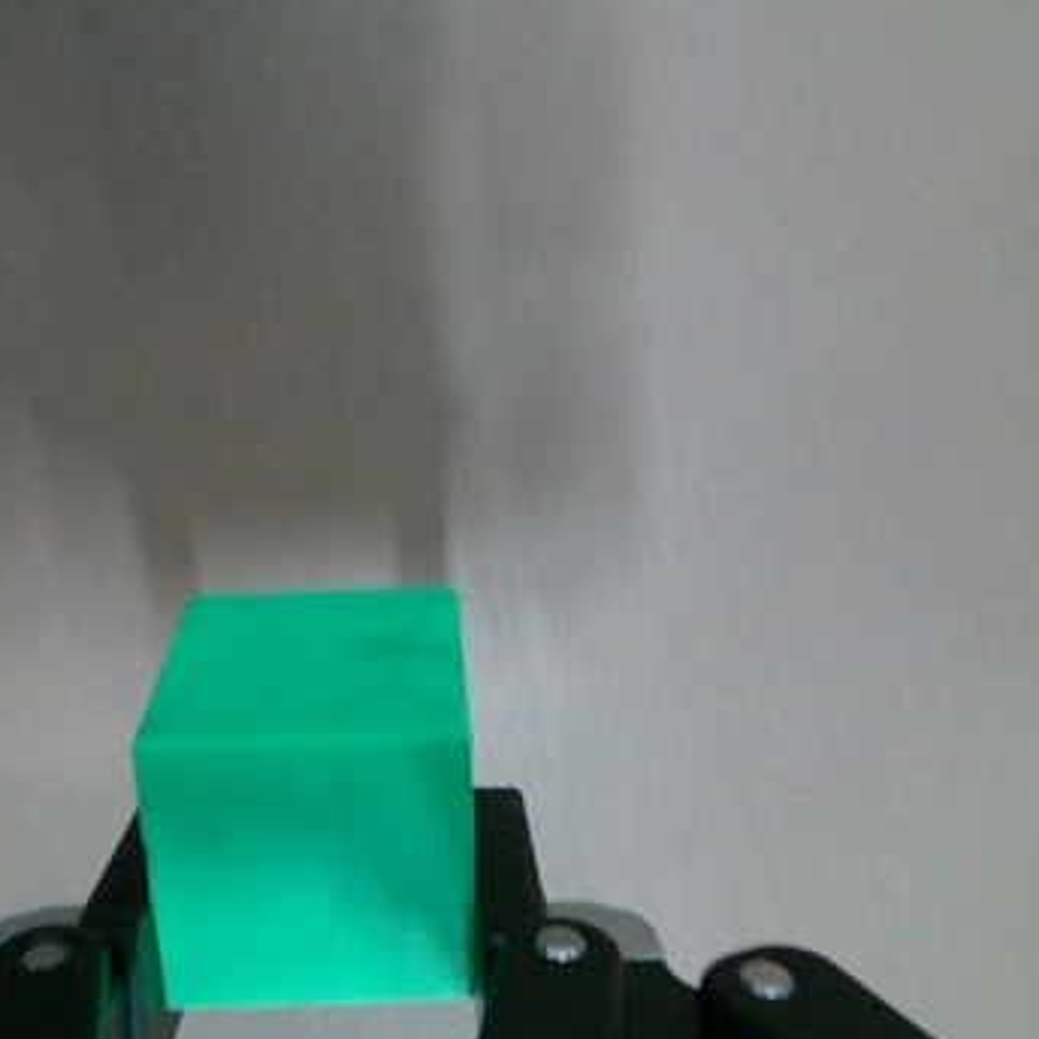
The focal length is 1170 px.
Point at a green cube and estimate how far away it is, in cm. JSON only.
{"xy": [303, 735], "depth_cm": 12.3}
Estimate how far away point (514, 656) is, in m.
0.207
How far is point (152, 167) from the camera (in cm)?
18.8
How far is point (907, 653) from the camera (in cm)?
21.1
